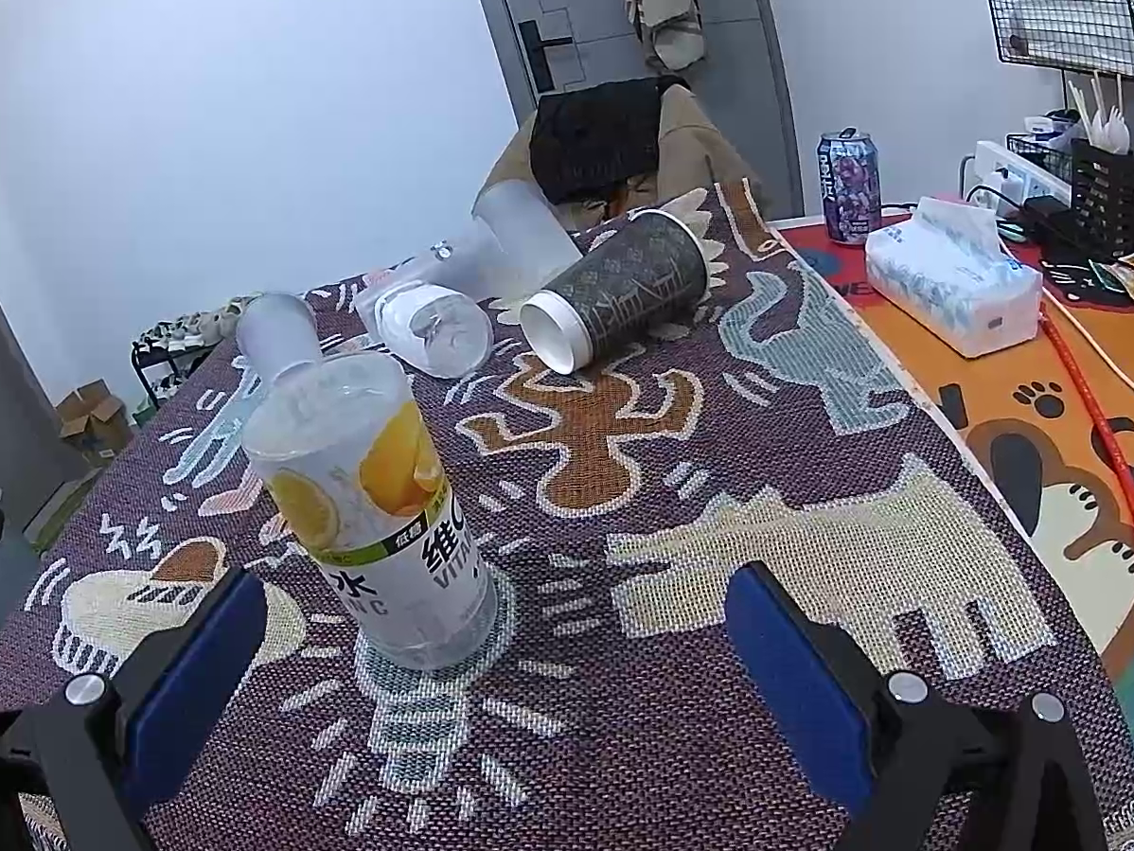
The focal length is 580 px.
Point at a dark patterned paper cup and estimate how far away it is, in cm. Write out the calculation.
Location: (621, 301)
Endpoints: (590, 251), (637, 334)
Size in the image = sqrt((637 - 590)**2 + (334 - 251)**2) = 95 px
Physical size ~ 7.2 cm
Depth = focal length * physical size / size in the image = 580 * 7.2 / 95 = 44.0 cm
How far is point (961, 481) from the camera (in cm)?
21.9
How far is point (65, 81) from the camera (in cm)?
164.2
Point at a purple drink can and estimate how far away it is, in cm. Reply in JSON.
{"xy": [849, 186], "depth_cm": 47.3}
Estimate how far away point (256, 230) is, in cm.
197.6
